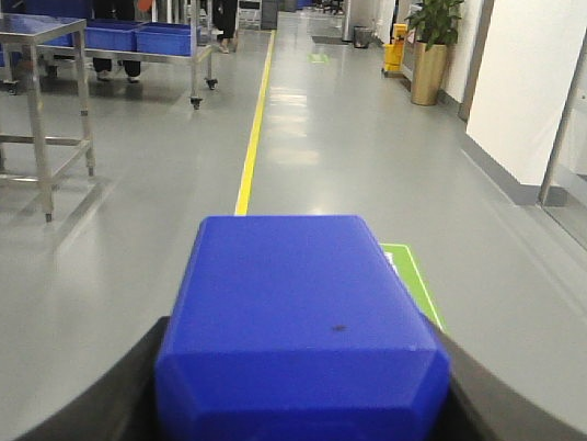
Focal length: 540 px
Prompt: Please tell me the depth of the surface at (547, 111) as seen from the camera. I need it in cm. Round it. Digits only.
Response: 273

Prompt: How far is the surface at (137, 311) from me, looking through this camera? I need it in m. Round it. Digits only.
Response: 1.81

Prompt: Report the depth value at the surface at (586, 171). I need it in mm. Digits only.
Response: 2516

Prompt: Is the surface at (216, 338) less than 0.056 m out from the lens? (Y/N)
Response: N.

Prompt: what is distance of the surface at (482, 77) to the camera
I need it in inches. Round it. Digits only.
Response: 137

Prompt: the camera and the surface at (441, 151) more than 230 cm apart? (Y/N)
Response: Y.

